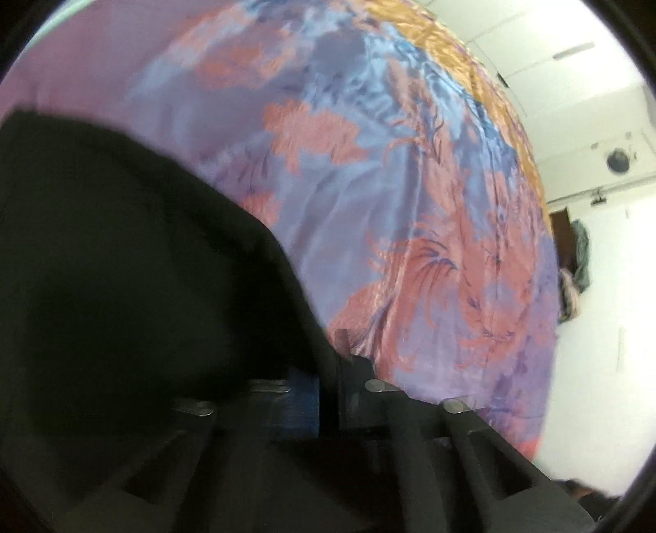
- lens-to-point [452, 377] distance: 21.6 centimetres
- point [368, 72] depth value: 21.0 centimetres
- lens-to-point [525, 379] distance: 35.2 centimetres
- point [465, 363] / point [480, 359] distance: 3.9 centimetres
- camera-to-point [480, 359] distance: 24.7 centimetres
